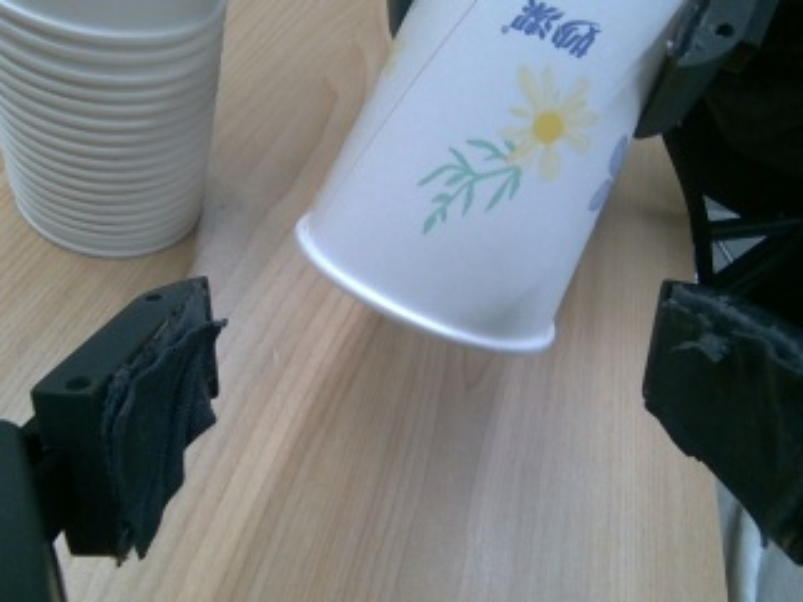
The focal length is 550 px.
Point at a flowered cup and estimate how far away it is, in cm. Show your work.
Location: (447, 224)
Endpoints: (375, 96), (609, 187)
Span in pixels = √((609 − 375)² + (187 − 96)²) = 251 px
True span ≈ 5.1 cm
Depth = focal length × true span / span in pixels = 550 × 5.1 / 251 = 11.2 cm
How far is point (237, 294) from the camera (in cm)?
22.2
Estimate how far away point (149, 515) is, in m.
0.080
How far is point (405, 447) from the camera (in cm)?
20.9
